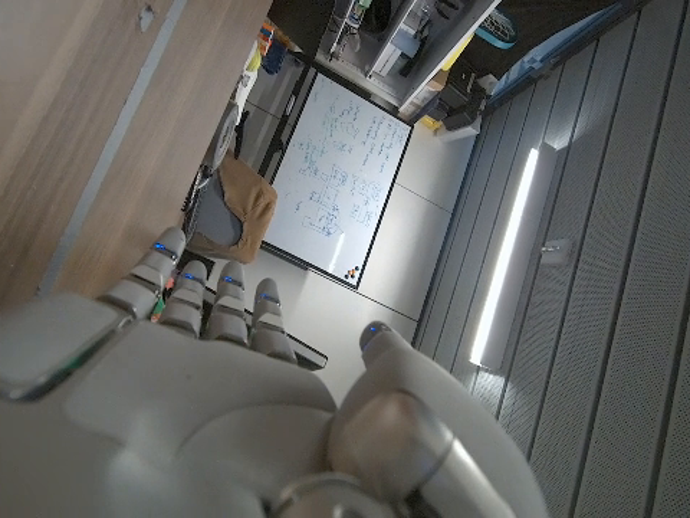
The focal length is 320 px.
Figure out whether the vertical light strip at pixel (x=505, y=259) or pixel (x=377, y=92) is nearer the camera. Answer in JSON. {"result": "vertical light strip at pixel (x=505, y=259)"}
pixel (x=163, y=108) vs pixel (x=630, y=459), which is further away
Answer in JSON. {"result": "pixel (x=630, y=459)"}
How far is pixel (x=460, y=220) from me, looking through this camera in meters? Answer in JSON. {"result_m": 2.62}
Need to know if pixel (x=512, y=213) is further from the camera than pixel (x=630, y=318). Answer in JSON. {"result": true}
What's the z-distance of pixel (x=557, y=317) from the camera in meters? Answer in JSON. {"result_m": 1.68}
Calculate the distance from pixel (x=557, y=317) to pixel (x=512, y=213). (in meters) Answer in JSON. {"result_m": 0.59}
